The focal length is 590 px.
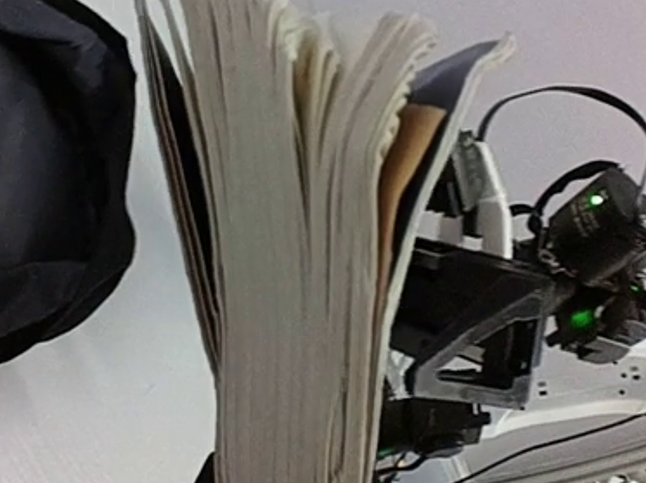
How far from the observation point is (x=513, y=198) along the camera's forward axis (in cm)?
70.6

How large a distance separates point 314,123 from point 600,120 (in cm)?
66.6

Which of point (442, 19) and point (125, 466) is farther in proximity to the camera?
point (442, 19)

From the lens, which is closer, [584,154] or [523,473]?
[584,154]

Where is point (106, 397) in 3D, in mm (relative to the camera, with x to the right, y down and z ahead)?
(-155, 116, 401)

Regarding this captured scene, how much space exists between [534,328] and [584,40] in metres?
0.468

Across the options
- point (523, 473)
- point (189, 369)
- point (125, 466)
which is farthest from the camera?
point (523, 473)

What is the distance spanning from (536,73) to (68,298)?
1.852ft

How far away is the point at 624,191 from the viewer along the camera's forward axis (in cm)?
33.1

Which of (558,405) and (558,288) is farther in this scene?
(558,405)

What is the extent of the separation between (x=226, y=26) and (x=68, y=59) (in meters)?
0.378

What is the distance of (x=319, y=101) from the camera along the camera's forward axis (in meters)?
0.072

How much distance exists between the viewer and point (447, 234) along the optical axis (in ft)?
1.034

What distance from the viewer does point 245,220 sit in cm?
7.2

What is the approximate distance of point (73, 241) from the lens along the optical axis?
38.4 centimetres

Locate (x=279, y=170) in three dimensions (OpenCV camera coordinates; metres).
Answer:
(-0.005, -0.009, 0.071)

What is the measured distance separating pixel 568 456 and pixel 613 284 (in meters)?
0.528

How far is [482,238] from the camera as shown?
314mm

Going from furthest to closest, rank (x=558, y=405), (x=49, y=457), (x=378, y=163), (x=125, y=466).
(x=558, y=405) > (x=125, y=466) > (x=49, y=457) > (x=378, y=163)

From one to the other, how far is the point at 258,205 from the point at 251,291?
11 millimetres

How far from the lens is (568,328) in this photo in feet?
1.230

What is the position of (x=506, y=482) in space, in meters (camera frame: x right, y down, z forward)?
(0.274, 0.364, 0.812)

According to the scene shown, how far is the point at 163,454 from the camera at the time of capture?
0.428m
